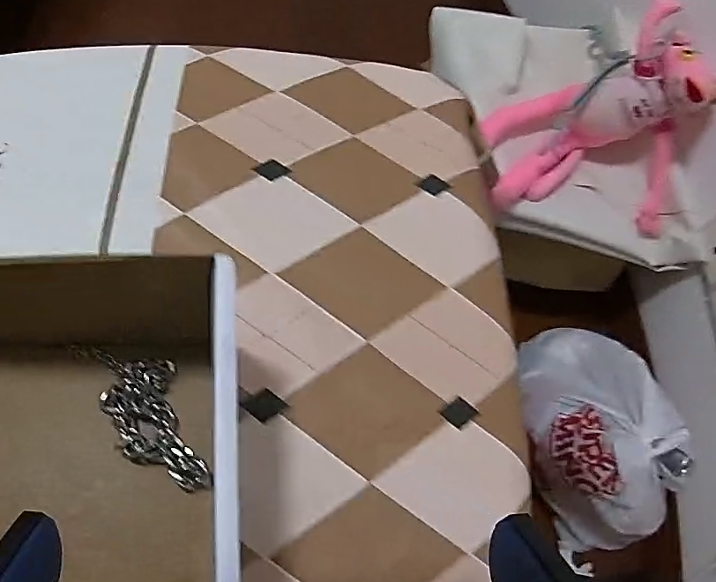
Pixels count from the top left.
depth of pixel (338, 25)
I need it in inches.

41.9 inches

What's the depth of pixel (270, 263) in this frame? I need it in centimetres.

24.4 centimetres

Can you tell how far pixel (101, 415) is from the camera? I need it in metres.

0.194 metres

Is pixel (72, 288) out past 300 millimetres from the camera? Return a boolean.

False

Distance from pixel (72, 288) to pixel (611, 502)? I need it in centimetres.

59.4 centimetres

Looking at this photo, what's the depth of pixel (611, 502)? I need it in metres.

0.544 metres

